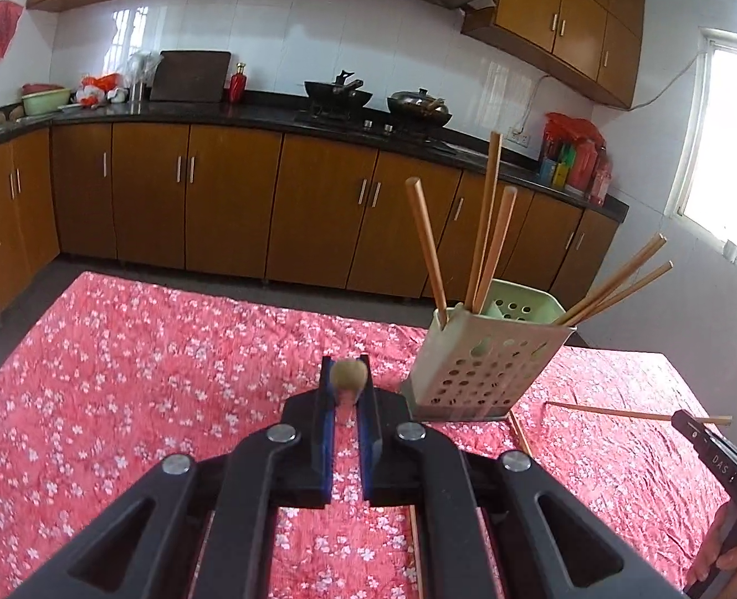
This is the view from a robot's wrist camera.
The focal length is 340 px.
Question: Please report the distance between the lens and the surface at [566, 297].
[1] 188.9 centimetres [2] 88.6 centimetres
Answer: 1

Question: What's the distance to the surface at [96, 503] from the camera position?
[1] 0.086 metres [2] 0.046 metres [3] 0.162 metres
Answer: 3

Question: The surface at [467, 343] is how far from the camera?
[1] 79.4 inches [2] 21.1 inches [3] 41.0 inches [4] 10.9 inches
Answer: 4

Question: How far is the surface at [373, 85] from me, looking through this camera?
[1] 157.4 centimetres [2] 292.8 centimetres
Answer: 1

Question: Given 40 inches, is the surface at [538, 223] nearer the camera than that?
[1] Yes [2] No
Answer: 2

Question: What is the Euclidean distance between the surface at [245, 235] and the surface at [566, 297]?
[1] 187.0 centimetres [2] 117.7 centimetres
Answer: 1

